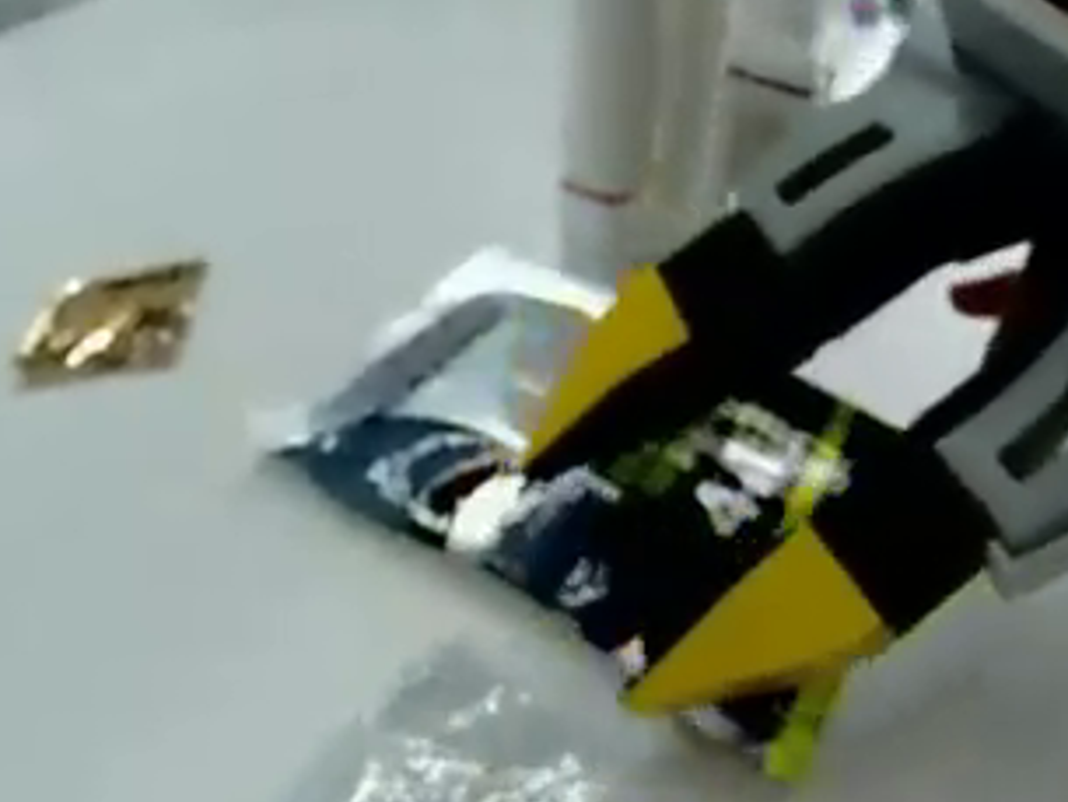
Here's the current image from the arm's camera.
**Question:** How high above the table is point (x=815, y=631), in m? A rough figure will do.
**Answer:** 0.05 m

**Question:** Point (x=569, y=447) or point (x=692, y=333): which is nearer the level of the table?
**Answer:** point (x=569, y=447)

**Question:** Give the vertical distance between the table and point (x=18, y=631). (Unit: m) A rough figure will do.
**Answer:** 0.00 m

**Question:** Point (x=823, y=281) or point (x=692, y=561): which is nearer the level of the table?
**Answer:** point (x=692, y=561)

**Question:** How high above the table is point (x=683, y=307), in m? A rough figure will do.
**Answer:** 0.06 m

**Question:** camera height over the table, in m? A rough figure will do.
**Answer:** 0.14 m

